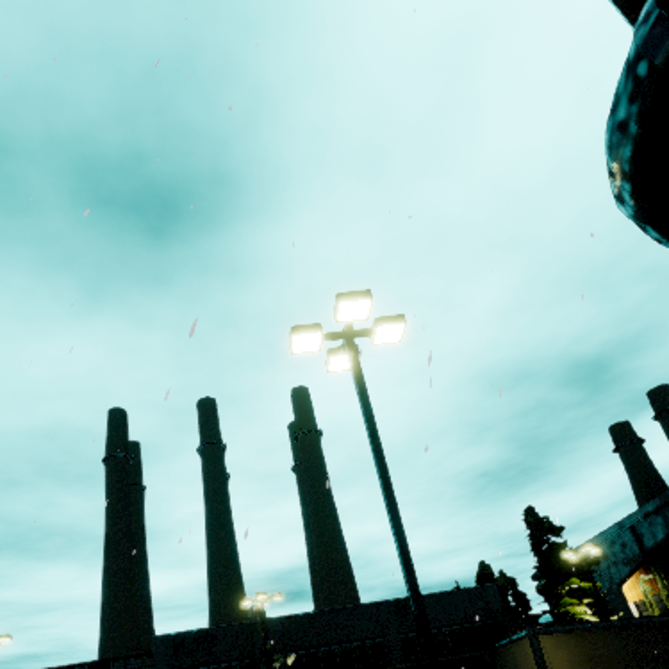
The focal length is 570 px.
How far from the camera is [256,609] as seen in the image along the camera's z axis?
3684 centimetres

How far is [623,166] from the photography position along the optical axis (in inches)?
207

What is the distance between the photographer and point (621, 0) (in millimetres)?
6508

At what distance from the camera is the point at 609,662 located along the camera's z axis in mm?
13194

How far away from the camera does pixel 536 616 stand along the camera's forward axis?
65491 mm

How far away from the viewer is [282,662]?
117ft

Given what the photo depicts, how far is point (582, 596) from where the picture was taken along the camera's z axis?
3586cm

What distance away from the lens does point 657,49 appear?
4.54 metres

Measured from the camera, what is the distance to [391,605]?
127 feet
